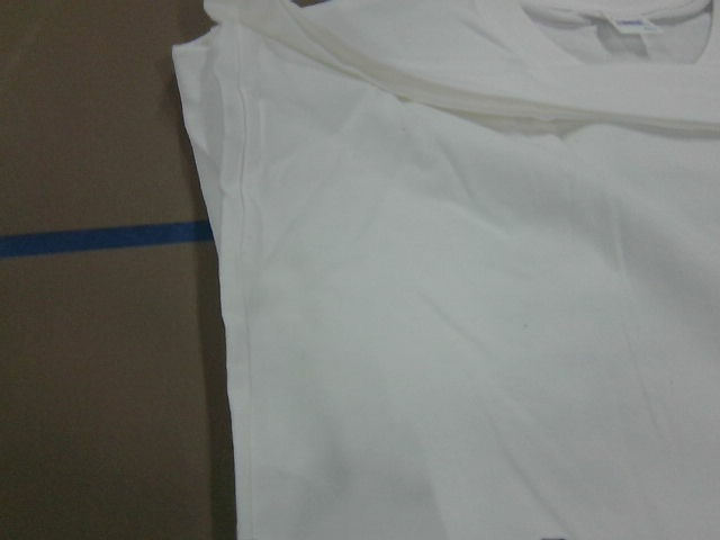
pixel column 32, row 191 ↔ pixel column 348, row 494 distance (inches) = 7
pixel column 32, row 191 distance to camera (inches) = 9
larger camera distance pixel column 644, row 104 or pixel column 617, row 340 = pixel column 644, row 104
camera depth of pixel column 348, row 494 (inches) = 7
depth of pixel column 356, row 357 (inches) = 8
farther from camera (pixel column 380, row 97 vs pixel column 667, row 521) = pixel column 380, row 97
